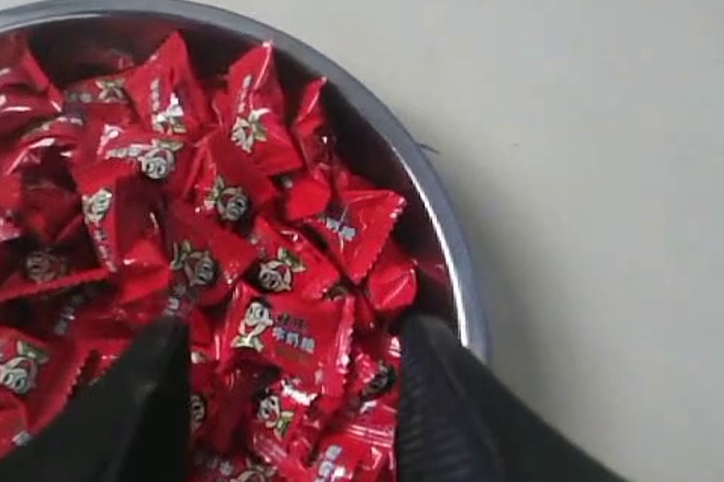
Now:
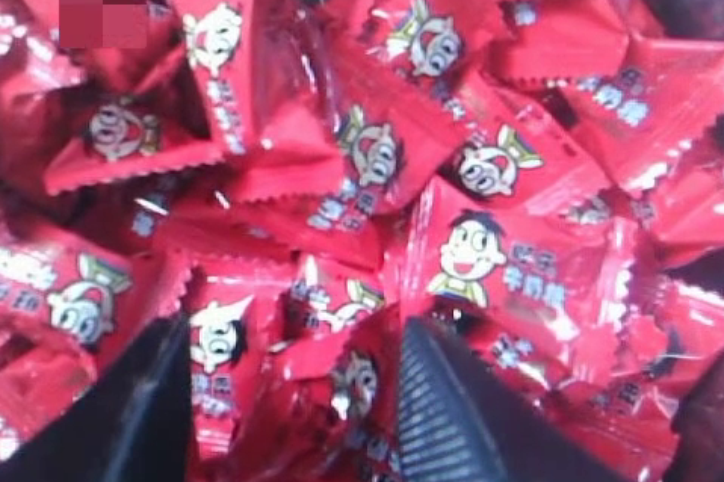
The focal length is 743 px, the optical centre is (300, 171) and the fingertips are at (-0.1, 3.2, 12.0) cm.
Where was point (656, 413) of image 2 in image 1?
[379, 413]
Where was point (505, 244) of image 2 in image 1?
[273, 313]
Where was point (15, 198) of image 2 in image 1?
out of view
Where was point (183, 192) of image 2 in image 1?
[86, 305]
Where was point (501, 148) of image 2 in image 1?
[280, 261]
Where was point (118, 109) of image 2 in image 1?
[44, 253]
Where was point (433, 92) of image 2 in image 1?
[236, 230]
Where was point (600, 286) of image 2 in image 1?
[337, 338]
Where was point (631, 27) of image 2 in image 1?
[336, 186]
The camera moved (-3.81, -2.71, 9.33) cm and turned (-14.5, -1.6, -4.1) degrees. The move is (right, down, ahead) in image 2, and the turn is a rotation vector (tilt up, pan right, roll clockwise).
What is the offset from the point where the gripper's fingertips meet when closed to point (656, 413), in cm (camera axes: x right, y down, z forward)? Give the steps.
In image 1: (379, 413)
Lens distortion: small
With the camera's turn undone = (379, 413) rotated by (14.5, 1.6, 4.1) degrees = (386, 223)
Shift in x = 386 - 656 = -270 px
Pixels from centre = 386 - 300 = 86 px
Depth = (focal length * move right - pixels from centre * move ahead) / shift = (743 * (-3.81) - 86 * 9.33) / (-270) = (-2830.83 - 802.38) / (-270) = -3633.21 / (-270) = 13.5 cm
Right of the camera = (x - centre x) * depth / focal length = (656 - 300) * 13.5 / 743 = 6.5 cm
Down from the camera = (y - centre y) * depth / focal length = (413 - 171) * 13.5 / 743 = 4.4 cm
From the fingertips = (right, down, depth) - fingertips = (6.5, 4.4, 13.5) - (-0.1, 3.2, 12.0) = (6.6, 1.2, 1.5) cm
Would the fingertips close on that exact spot? no
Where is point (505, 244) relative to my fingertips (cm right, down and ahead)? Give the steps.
In image 1: (273, 313)
Lens distortion: small
With the camera's turn undone = (273, 313) rotated by (14.5, 1.6, 4.1) degrees = (291, 122)
Shift in x = 291 - 505 = -214 px
Pixels from centre = 291 - 300 = -9 px
Depth = (focal length * move right - pixels from centre * move ahead) / shift = (743 * (-3.81) - (-9) * 9.33) / (-214) = (-2830.83 - (-83.97)) / (-214) = -2746.86 / (-214) = 12.8 cm
Right of the camera = (x - centre x) * depth / focal length = (505 - 300) * 12.8 / 743 = 3.5 cm
Down from the camera = (y - centre y) * depth / focal length = (244 - 171) * 12.8 / 743 = 1.3 cm
From the fingertips = (right, down, depth) - fingertips = (3.5, 1.3, 12.8) - (-0.1, 3.2, 12.0) = (3.6, -1.9, 0.8) cm
Would the fingertips close on that exact spot? maybe
